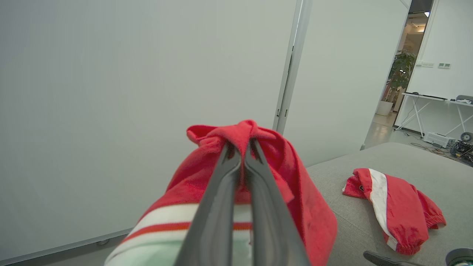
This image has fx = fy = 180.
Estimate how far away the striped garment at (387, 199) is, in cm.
38.9
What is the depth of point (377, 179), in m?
0.46
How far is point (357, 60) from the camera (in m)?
1.00
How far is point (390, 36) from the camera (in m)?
1.11
